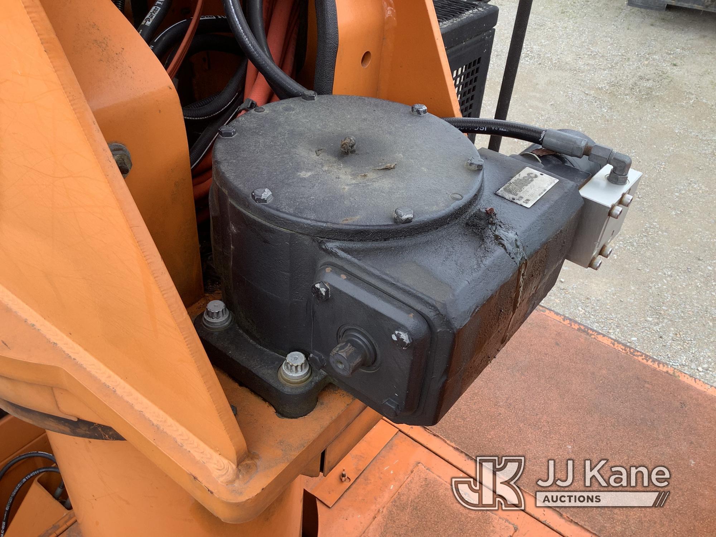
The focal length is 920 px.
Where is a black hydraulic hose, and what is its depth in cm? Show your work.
Pixel: (498, 128)
Edges: (442, 118), (543, 134)
Size in the image = √((543 - 442)² + (134 - 118)²) = 102 px
Physical size ≈ 15.1 cm
Depth = focal length · physical size / size in the image = 920 · 15.1 / 102 = 136.2 cm
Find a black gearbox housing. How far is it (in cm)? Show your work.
Pixel: (371, 258)
Edges: (211, 215), (546, 290)
Size in the image = √((546 - 211)² + (290 - 215)²) = 343 px
Physical size ≈ 40.9 cm
Depth = focal length · physical size / size in the image = 920 · 40.9 / 343 = 109.7 cm
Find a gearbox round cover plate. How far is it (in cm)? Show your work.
Pixel: (346, 166)
Edges: (213, 159), (482, 174)
Size in the image = √((482 - 213)² + (174 - 159)²) = 269 px
Physical size ≈ 33.4 cm
Depth = focal length · physical size / size in the image = 920 · 33.4 / 269 = 114.2 cm
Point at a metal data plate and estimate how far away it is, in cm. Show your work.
Pixel: (527, 187)
Edges: (498, 195), (557, 179)
Size in the image = √((557 - 498)² + (195 - 179)²) = 61 px
Physical size ≈ 7.9 cm
Depth = focal length · physical size / size in the image = 920 · 7.9 / 61 = 119.1 cm
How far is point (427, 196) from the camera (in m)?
1.100
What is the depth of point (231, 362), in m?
1.187
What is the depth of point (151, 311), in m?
1.008
